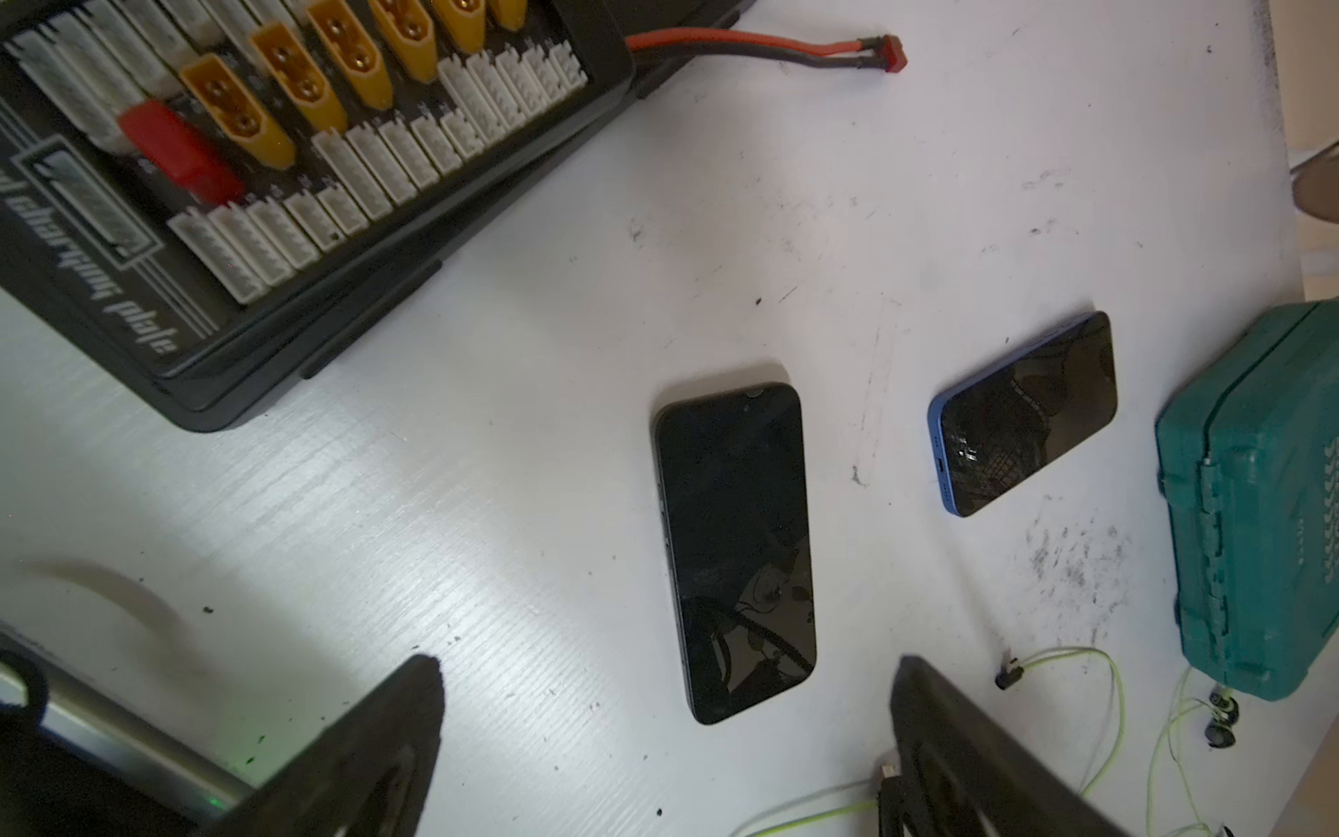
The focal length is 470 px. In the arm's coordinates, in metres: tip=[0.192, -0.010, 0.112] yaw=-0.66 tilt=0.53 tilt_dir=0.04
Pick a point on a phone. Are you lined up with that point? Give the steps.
Phone: pixel (1015, 416)
Spot straight below the gripper: (561, 518)
Offset right in the image ≈ 0.258 m
Offset up in the image ≈ 0.027 m
Image right, in the arm's axes = (cos(yaw), sin(yaw)) = (cos(-0.66), sin(-0.66)) = (0.790, -0.613)
Image up, in the arm's axes = (-sin(yaw), cos(yaw)) = (0.613, 0.790)
Move = offset right × image right + offset up × image up = 0.258 × (0.790, -0.613) + 0.027 × (0.613, 0.790) = (0.220, -0.137) m
New position = tip + move = (0.192, -0.010) + (0.220, -0.137) = (0.412, -0.147) m
Length of the move = √(0.220² + (-0.137)²) = 0.259 m
Lined up (within 0.02 m)? 0.259 ≥ 0.02, so no
